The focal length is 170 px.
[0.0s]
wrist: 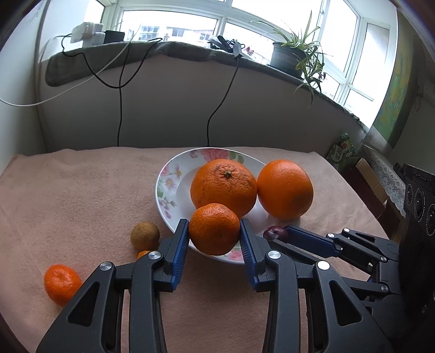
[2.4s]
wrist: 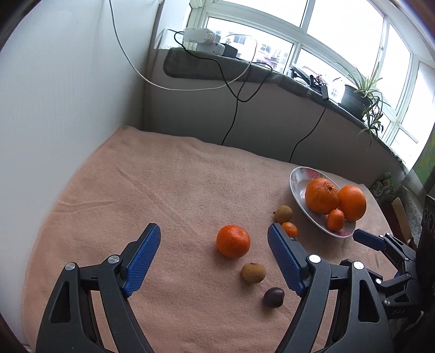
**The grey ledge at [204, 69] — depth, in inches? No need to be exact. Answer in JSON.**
{"result_in": 15}

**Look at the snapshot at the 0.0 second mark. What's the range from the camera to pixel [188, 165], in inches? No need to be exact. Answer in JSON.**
{"result_in": 9}

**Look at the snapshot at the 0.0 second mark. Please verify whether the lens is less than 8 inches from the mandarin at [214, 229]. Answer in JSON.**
{"result": true}

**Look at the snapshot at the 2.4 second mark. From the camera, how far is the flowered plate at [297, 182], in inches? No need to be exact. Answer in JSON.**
{"result_in": 12}

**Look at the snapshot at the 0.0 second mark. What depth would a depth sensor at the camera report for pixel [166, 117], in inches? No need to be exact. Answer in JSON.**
{"result_in": 15}

